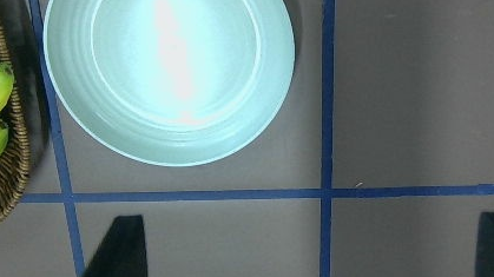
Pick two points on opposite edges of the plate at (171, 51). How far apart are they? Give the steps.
Real size ≈ 19.5 cm
Opposite edges: (44, 44), (294, 44)
Apparent size = 294 - 44 = 250 px
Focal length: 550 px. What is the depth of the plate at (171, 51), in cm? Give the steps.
Distance = focal length × real size / apparent size = 550 × 19.5 / 250 = 42.9 cm
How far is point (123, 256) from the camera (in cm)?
12.3
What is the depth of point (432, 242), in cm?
52.2
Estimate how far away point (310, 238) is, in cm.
52.2
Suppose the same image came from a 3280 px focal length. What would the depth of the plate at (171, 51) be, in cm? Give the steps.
Distance = focal length × real size / apparent size = 3280 × 19.5 / 250 = 255.8 cm
